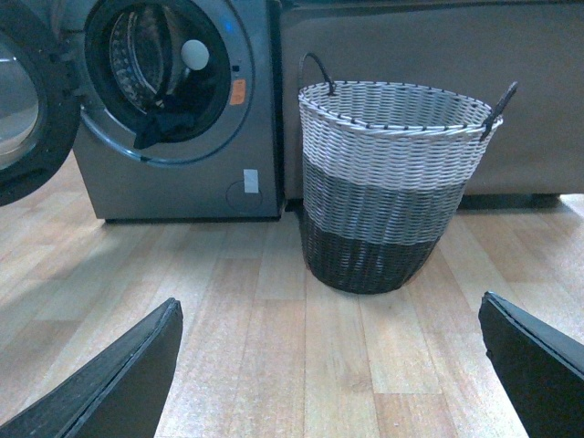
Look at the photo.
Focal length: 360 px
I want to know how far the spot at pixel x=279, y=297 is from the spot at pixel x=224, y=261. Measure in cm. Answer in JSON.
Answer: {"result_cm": 20}
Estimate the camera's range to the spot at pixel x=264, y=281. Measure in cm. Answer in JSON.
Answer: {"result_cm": 92}
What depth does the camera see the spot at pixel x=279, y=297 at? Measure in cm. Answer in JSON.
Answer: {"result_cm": 89}
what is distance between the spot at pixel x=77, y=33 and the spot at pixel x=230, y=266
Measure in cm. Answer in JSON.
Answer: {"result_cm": 67}
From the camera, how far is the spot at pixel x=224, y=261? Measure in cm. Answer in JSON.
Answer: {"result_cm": 100}
